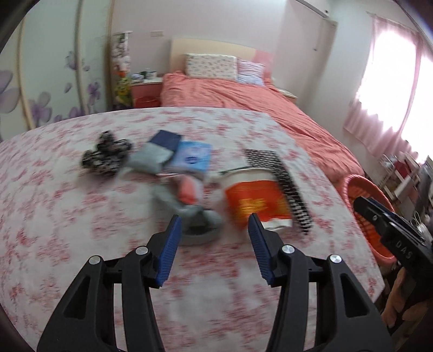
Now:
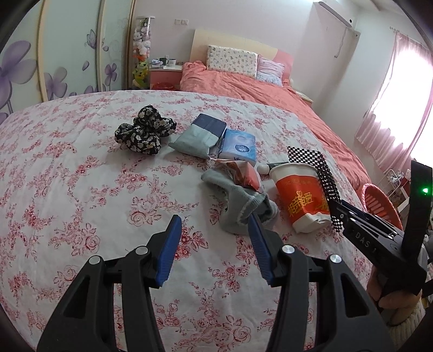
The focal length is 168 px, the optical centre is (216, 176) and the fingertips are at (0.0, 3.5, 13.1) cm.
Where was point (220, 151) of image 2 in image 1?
[172, 165]
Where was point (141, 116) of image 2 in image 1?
[100, 142]
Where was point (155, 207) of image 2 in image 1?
[112, 223]
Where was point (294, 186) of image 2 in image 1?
[240, 194]
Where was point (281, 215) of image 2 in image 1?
[231, 223]
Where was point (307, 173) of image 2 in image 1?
[260, 178]
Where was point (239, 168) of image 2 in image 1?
[178, 183]
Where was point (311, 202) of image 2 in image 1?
[264, 208]
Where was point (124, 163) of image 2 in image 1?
[91, 185]
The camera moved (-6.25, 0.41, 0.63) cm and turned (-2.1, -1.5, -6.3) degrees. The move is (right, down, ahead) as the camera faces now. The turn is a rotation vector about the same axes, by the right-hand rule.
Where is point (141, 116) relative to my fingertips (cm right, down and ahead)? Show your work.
Same point in image 1: (100, 142)
Lens distortion: too large to triangulate
Estimated depth ≈ 20.4 cm
Right of the camera ≈ -10.3 cm
Down from the camera ≈ -8.3 cm
From the fingertips = (right, down, depth) - fingertips = (-10.3, -8.3, 20.4) - (0.0, 3.5, 13.1) = (-10.3, -11.8, 7.3) cm
Between the fingers? no
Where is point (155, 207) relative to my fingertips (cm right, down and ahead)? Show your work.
Same point in image 1: (112, 223)
Lens distortion: too large to triangulate
Estimated depth ≈ 16.7 cm
Right of the camera ≈ -6.4 cm
Down from the camera ≈ 3.3 cm
From the fingertips = (right, down, depth) - fingertips = (-6.4, 3.3, 16.7) - (0.0, 3.5, 13.1) = (-6.4, -0.2, 3.6) cm
Between the fingers? no
